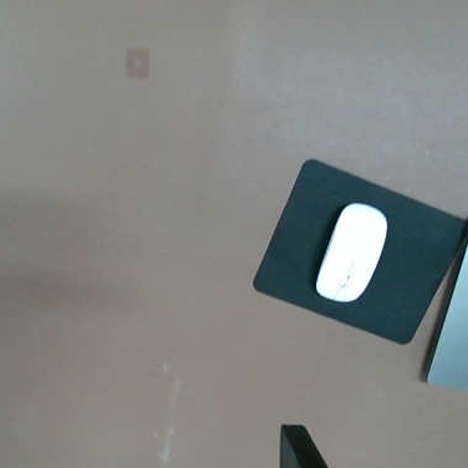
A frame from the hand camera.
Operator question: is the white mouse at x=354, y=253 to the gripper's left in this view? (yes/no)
No.
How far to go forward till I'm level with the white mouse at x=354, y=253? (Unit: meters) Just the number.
0.371
